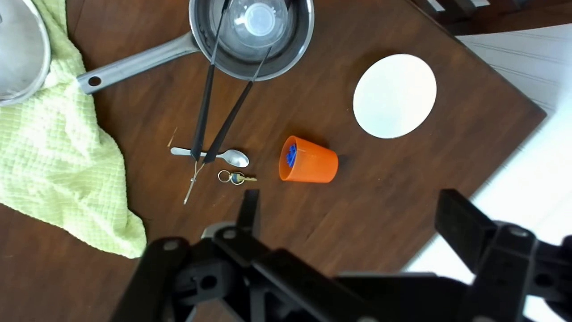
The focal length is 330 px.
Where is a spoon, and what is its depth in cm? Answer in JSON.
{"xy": [234, 158], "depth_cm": 56.8}
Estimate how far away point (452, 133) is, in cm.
60.7
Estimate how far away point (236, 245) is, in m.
0.108
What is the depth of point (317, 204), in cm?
64.8
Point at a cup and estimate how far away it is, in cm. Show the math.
Position in the image: (315, 161)
Edge pixels: (279, 157), (338, 162)
Span in pixels = √((338 − 279)² + (162 − 157)²) = 59 px
Physical span ≈ 10.3 cm
Depth = focal length × physical span ÷ span in pixels = 330 × 10.3 ÷ 59 = 57.6 cm
